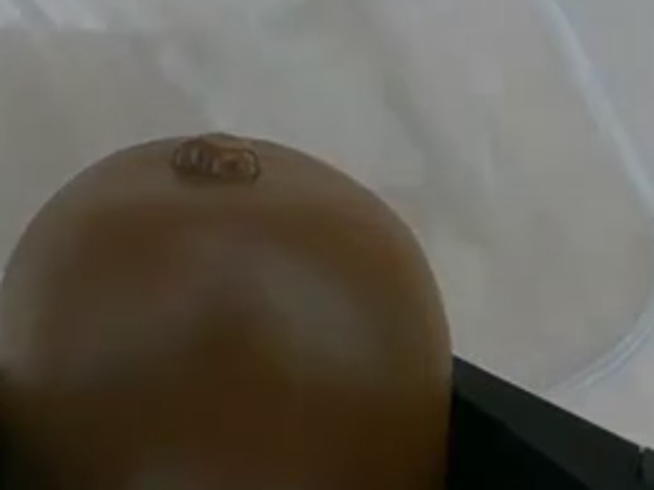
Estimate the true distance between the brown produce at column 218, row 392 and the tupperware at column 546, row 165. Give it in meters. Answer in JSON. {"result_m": 0.093}
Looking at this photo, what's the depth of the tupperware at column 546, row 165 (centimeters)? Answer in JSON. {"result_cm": 15.2}
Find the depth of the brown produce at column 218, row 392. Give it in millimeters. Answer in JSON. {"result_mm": 76}
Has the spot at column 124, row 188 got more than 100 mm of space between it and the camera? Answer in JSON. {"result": false}
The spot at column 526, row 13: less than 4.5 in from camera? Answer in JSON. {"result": false}
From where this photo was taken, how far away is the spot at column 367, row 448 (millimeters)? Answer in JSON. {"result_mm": 82}
